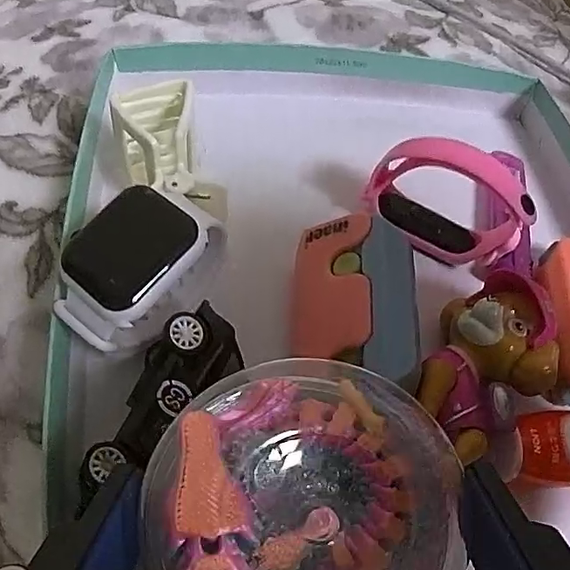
> If every pixel's y were replaced by height minus y, which side would the white smartwatch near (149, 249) land on, right or left?
left
> If the black toy car were slid sideways to the nearer side edge of the photo, which edge would it reach, left or right?
left
> Should someone behind the camera, looking the same way, grab the white smartwatch with their right or left hand to avoid reaching across their body?
left
